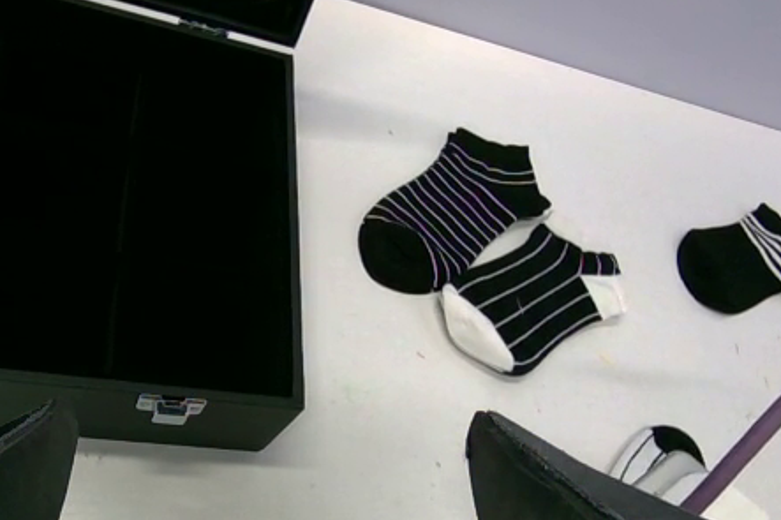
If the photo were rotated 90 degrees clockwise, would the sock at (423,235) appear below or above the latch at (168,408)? below
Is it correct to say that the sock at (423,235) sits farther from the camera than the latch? yes
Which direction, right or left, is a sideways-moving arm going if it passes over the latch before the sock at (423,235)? right
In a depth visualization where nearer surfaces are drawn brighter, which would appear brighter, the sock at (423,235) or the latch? the latch
